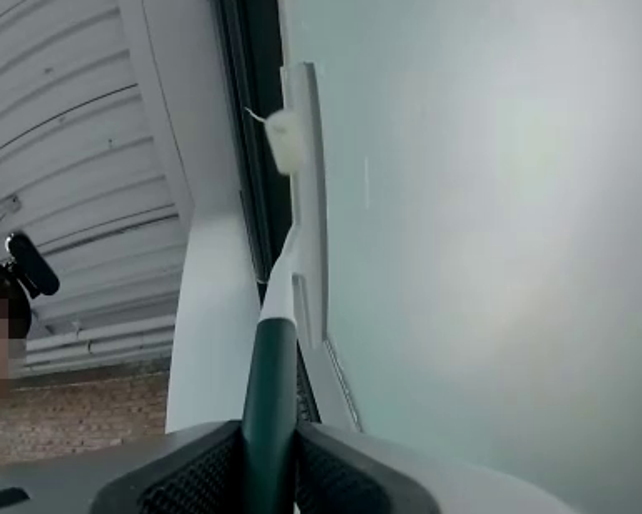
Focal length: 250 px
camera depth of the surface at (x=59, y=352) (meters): 1.3
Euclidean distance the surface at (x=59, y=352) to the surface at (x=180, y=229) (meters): 1.5
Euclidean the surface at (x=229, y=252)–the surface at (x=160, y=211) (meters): 0.9
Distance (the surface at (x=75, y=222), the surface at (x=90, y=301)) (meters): 0.7
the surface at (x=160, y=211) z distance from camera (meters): 1.4
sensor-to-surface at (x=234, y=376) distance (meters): 0.5
